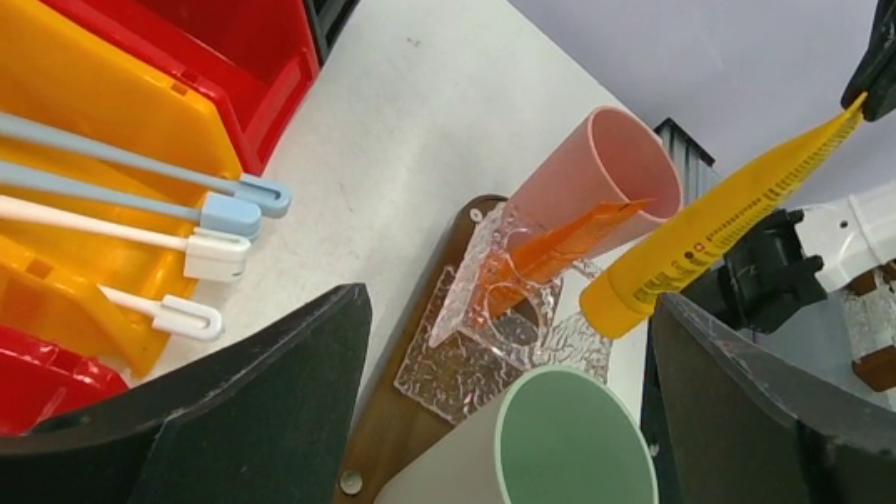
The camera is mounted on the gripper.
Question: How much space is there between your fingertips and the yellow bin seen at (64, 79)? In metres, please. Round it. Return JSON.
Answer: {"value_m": 0.29}

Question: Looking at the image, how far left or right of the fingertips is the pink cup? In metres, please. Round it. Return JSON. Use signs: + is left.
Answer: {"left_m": -0.02}

